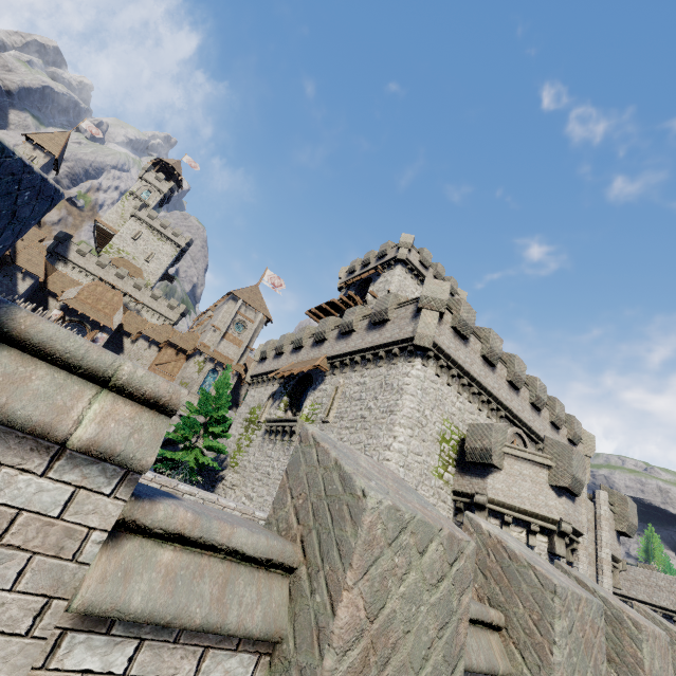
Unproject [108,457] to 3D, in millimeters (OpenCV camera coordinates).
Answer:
(-1197, 625, 1768)

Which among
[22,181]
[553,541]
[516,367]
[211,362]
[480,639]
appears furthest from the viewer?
[211,362]

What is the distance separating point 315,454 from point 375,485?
25.0 inches

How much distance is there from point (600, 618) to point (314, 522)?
167 inches

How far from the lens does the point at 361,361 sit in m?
19.9

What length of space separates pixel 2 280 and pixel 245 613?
50.1m

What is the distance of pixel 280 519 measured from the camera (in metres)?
2.86

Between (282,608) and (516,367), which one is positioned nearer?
(282,608)

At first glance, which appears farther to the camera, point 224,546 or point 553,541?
point 553,541

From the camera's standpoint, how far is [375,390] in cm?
1752

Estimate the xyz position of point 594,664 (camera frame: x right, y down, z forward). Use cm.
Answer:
(287, 367, 378)

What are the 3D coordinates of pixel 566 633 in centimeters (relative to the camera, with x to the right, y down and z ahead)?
(240, 310, 354)

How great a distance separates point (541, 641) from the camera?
11.5 ft

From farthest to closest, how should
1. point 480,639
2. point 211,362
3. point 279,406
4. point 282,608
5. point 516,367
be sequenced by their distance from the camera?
point 211,362 > point 279,406 > point 516,367 > point 480,639 > point 282,608

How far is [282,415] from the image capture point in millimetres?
23948

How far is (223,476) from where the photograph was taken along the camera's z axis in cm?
2413

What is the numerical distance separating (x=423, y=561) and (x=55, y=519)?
2.28 m

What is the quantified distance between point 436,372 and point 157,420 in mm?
16079

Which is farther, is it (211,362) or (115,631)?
(211,362)

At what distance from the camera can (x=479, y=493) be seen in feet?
48.7

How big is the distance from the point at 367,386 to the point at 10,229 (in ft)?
55.2

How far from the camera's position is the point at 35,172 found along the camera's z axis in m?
1.95

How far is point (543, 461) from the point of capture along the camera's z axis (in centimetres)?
1519
